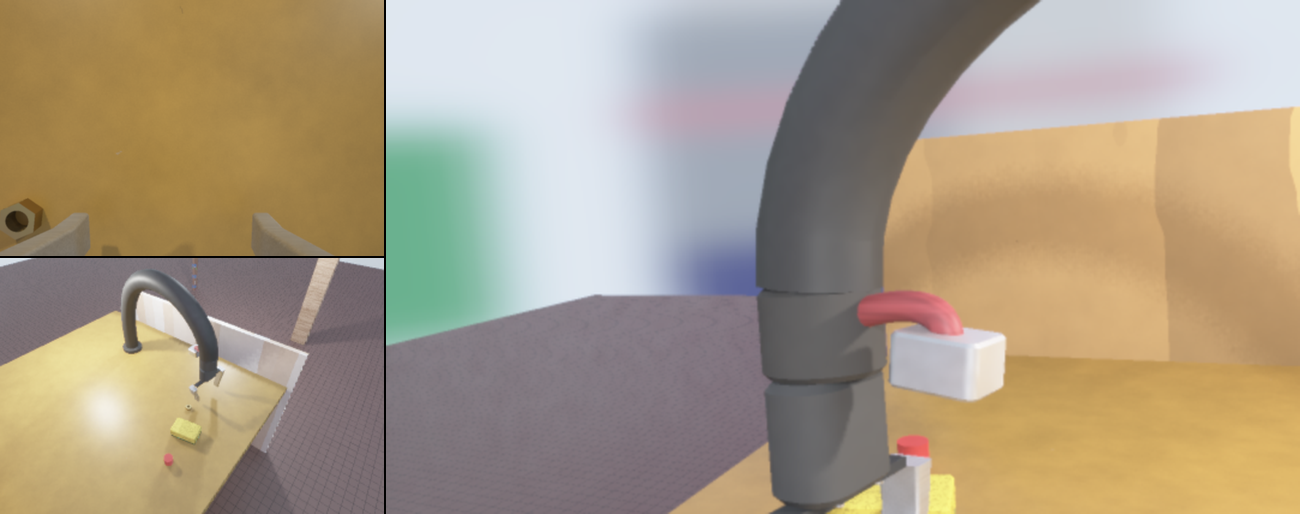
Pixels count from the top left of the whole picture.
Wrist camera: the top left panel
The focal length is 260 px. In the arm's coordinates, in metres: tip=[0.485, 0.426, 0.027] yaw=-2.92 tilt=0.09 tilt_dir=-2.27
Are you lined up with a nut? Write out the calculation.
Nut: pixel (14, 225)
Where the gripper would land: (170, 216)
Error right in the image ~ -0.094 m
Error up in the image ~ -0.001 m
Image right, in the arm's axes = (cos(yaw), sin(yaw)) = (cos(-2.92), sin(-2.92)) = (-0.976, -0.220)
Image up, in the arm's axes = (-sin(yaw), cos(yaw)) = (0.220, -0.976)
Move = error right * image right + error up * image up = -0.094 * (-0.976, -0.220) + (-0.001) * (0.220, -0.976) = (0.092, 0.022) m
Target = tip + move = (0.485, 0.426) + (0.092, 0.022) = (0.577, 0.448) m
Length of the move = sqrt(0.092**2 + 0.022**2) = 0.095 m
Lined up (within 0.02 m)? 0.095 >= 0.02, so no
